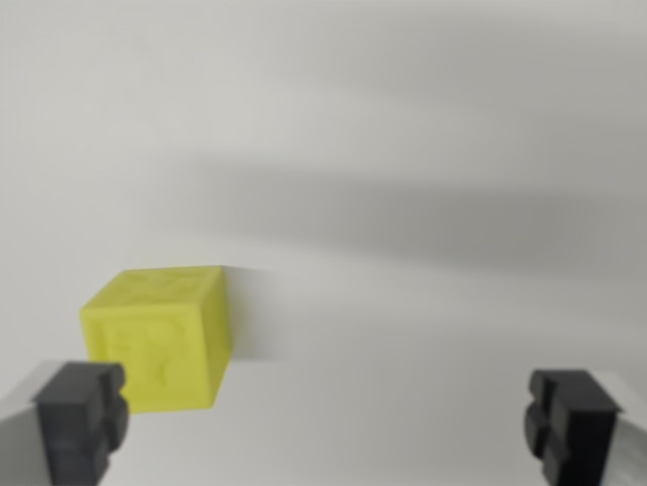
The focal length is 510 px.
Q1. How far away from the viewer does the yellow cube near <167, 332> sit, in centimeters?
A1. 22.3 centimeters from the camera.

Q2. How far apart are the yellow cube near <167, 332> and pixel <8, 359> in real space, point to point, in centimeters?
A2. Somewhere around 12.9 centimeters.

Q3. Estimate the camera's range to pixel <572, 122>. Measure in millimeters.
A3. Approximately 252 millimeters.

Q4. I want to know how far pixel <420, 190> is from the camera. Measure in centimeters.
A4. Close to 26.0 centimeters.

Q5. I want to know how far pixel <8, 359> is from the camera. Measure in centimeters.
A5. Pixel <8, 359> sits about 28.7 centimeters away.

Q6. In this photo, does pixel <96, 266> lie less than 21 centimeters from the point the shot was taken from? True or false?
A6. False.

